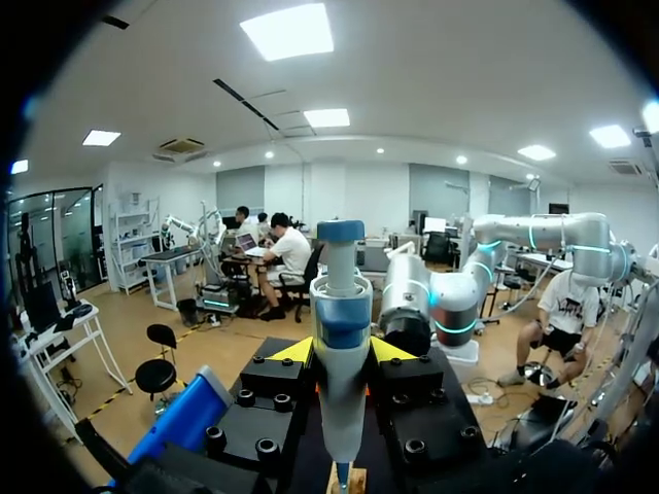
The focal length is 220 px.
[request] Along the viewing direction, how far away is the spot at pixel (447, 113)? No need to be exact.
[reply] Approximately 7 feet
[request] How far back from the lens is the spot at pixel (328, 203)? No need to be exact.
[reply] Approximately 17 feet
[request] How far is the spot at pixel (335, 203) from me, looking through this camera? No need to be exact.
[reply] Approximately 17 feet
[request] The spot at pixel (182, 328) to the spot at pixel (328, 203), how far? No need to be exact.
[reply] Approximately 14 feet
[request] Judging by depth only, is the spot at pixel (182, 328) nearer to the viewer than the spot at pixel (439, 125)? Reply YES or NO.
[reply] YES
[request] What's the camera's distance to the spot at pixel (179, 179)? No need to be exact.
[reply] Approximately 13 feet
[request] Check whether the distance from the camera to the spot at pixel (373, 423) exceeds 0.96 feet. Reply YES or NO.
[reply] YES
